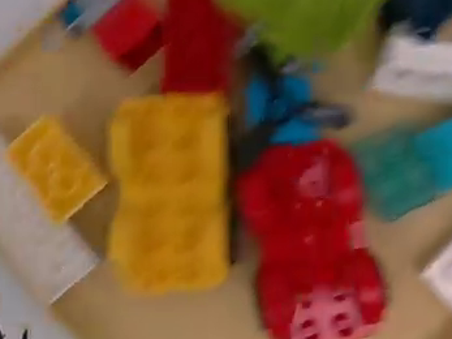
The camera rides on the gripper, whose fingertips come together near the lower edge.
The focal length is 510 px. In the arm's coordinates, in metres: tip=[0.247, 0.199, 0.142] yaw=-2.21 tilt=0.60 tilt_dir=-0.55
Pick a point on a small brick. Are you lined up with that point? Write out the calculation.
Small brick: pixel (59, 167)
Spot straight below the gripper: (261, 258)
Gap right in the picture ≈ -0.104 m
Gap up in the picture ≈ 0.045 m
Picture right, in the arm's axes = (cos(yaw), sin(yaw)) = (cos(-2.21), sin(-2.21)) = (-0.597, -0.803)
Picture up, in the arm's axes = (-sin(yaw), cos(yaw)) = (0.803, -0.597)
Move = gap right × picture right + gap up × picture up = -0.104 × (-0.597, -0.803) + 0.045 × (0.803, -0.597) = (0.098, 0.057) m
New position = tip + move = (0.247, 0.199) + (0.098, 0.057) = (0.345, 0.256) m
Distance to move = √(0.098² + 0.057²) = 0.113 m
Lined up (within 0.02 m)? 0.113 ≥ 0.02, so no
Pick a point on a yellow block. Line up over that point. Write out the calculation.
Yellow block: pixel (168, 194)
Spot straight below the gripper: (261, 258)
Gap right in the picture ≈ -0.043 m
Gap up in the picture ≈ 0.030 m
Picture right, in the arm's axes = (cos(yaw), sin(yaw)) = (cos(-2.21), sin(-2.21)) = (-0.597, -0.803)
Picture up, in the arm's axes = (-sin(yaw), cos(yaw)) = (0.803, -0.597)
Move = gap right × picture right + gap up × picture up = -0.043 × (-0.597, -0.803) + 0.030 × (0.803, -0.597) = (0.050, 0.017) m
New position = tip + move = (0.247, 0.199) + (0.050, 0.017) = (0.297, 0.216) m
Distance to move = √(0.050² + 0.017²) = 0.053 m
Lined up already (within 0.02 m)? 0.053 ≥ 0.02, so no
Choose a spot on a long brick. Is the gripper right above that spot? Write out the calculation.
Long brick: pixel (22, 221)
Spot straight below the gripper: (261, 258)
Gap right in the picture ≈ -0.126 m
Gap up in the picture ≈ 0.017 m
Picture right, in the arm's axes = (cos(yaw), sin(yaw)) = (cos(-2.21), sin(-2.21)) = (-0.597, -0.803)
Picture up, in the arm's axes = (-sin(yaw), cos(yaw)) = (0.803, -0.597)
Move = gap right × picture right + gap up × picture up = -0.126 × (-0.597, -0.803) + 0.017 × (0.803, -0.597) = (0.089, 0.091) m
New position = tip + move = (0.247, 0.199) + (0.089, 0.091) = (0.336, 0.290) m
Distance to move = √(0.089² + 0.091²) = 0.127 m
Lined up (within 0.02 m)? 0.127 ≥ 0.02, so no
